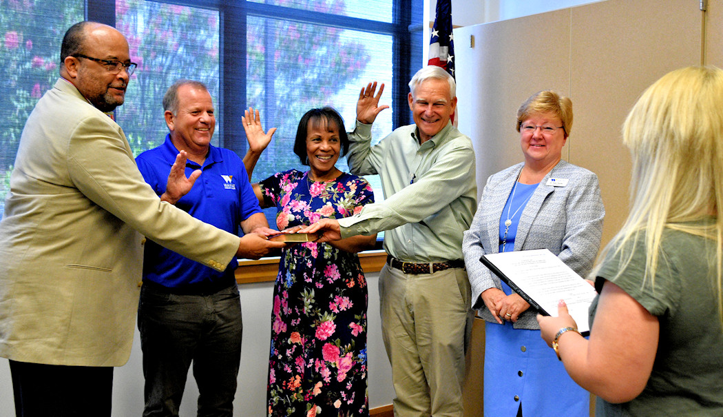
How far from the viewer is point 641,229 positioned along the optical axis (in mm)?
1013

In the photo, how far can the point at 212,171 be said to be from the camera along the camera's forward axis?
2264 millimetres

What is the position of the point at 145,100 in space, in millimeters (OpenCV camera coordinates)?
(-1074, -534, 2795)

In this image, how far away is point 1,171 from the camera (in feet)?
8.22

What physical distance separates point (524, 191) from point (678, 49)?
102cm

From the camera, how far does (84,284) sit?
1.66 m

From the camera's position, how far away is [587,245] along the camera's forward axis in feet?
6.60

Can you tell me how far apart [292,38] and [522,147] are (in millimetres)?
1630

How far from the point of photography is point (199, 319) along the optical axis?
7.00 feet

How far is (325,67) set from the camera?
11.1ft

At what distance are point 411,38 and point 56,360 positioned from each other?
9.55 feet

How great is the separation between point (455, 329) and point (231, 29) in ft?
6.39

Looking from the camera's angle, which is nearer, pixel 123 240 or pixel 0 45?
pixel 123 240

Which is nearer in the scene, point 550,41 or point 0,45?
point 0,45

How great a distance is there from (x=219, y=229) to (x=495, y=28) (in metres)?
2.03

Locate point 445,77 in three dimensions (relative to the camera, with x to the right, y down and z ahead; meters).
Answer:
(0.38, -0.59, 2.53)

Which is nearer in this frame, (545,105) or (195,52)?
(545,105)

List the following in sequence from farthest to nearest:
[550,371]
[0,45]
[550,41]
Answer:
[550,41] → [0,45] → [550,371]

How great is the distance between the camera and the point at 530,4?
12.2ft

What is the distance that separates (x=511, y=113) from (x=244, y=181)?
157 centimetres

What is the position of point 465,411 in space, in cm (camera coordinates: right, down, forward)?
(59, 114, 315)

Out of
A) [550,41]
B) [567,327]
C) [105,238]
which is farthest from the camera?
[550,41]

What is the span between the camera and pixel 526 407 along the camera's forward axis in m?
2.11
